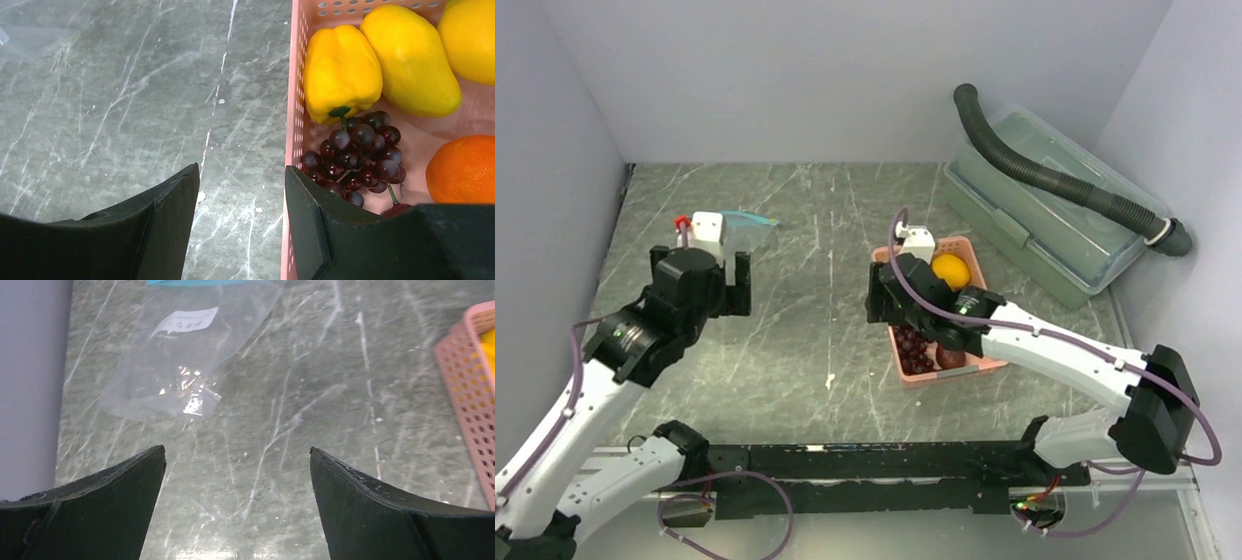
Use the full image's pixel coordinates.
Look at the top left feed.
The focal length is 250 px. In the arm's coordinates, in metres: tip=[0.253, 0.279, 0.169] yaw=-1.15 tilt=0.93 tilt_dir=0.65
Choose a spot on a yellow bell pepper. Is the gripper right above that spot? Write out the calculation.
Yellow bell pepper: at (341, 72)
Going straight down, the gripper lands at: (288, 157)
Offset right in the picture ≈ 0.060 m
Offset up in the picture ≈ 0.077 m
Picture right, in the arm's axes = (cos(yaw), sin(yaw)) = (cos(-1.15), sin(-1.15)) = (0.408, -0.913)
Picture up, in the arm's axes = (-sin(yaw), cos(yaw)) = (0.913, 0.408)
Move = offset right × picture right + offset up × picture up = 0.060 × (0.408, -0.913) + 0.077 × (0.913, 0.408) = (0.095, -0.023) m
Goal = tip + move = (0.253, 0.279) + (0.095, -0.023) = (0.348, 0.256) m
Distance to move = √(0.095² + (-0.023)²) = 0.098 m
Lined up (within 0.02 m)? 0.098 ≥ 0.02, so no
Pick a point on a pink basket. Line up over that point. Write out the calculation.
Pink basket: at (294, 117)
Going straight down, the gripper lands at: (288, 157)
Offset right in the picture ≈ 0.019 m
Offset up in the picture ≈ 0.038 m
Picture right, in the arm's axes = (cos(yaw), sin(yaw)) = (cos(-1.15), sin(-1.15)) = (0.408, -0.913)
Picture up, in the arm's axes = (-sin(yaw), cos(yaw)) = (0.913, 0.408)
Move = offset right × picture right + offset up × picture up = 0.019 × (0.408, -0.913) + 0.038 × (0.913, 0.408) = (0.042, -0.002) m
Goal = tip + move = (0.253, 0.279) + (0.042, -0.002) = (0.295, 0.277) m
Distance to move = √(0.042² + (-0.002)²) = 0.042 m
Lined up before the move (within 0.02 m)? 0.042 ≥ 0.02, so no
